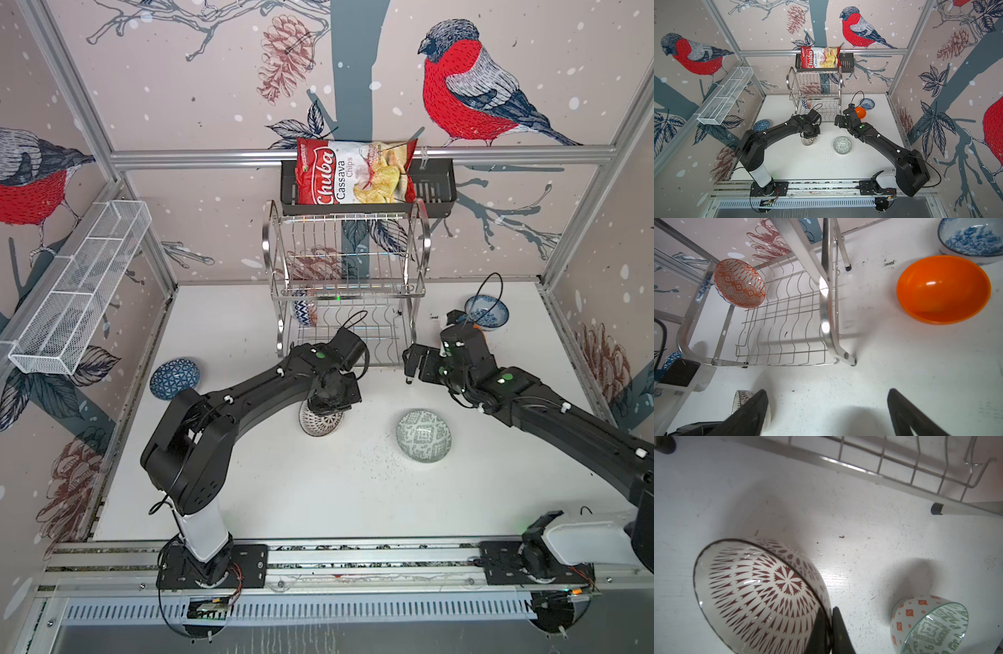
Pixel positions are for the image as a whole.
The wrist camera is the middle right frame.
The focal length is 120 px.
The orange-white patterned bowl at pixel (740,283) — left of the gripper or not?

yes

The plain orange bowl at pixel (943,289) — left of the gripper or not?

no

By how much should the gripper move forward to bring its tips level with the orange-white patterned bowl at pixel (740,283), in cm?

Still 29.5 centimeters.

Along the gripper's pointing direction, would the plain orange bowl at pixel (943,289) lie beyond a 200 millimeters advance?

no

